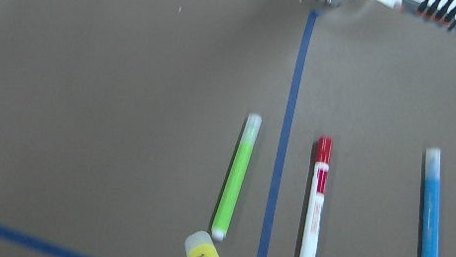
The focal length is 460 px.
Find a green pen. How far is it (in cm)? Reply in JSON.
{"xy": [252, 127], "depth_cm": 51.3}
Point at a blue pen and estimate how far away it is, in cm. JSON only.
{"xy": [432, 154], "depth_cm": 53.3}
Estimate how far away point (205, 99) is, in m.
0.53
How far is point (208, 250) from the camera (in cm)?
20.8
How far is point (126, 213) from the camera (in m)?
0.46
